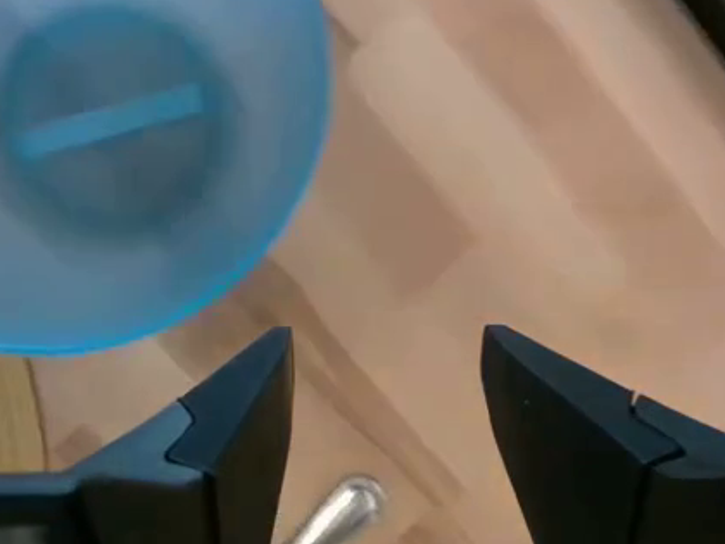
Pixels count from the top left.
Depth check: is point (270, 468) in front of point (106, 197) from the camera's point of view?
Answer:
yes
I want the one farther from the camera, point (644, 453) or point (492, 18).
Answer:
point (492, 18)
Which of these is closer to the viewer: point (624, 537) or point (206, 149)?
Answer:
point (624, 537)
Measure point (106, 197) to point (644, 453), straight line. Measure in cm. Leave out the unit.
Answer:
21.2
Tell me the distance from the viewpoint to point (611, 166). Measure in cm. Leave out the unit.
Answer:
25.1
